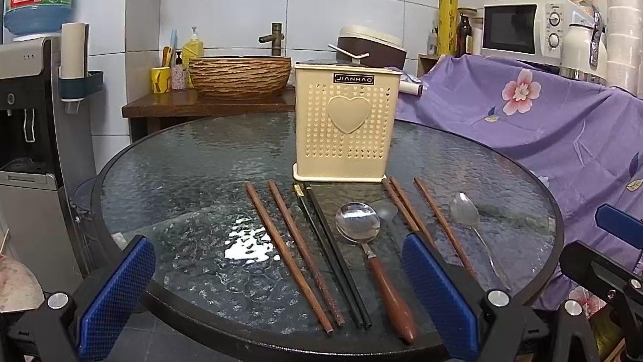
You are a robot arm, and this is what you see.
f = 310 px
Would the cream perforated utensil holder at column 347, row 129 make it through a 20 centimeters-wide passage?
yes
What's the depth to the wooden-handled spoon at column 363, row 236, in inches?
11.3 inches
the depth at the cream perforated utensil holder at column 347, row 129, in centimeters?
40.5 centimeters
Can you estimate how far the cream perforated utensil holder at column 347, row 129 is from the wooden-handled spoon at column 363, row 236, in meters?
0.163 meters
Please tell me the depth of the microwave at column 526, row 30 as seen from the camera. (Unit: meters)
0.788 meters
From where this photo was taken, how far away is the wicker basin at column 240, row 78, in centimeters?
99.7 centimeters
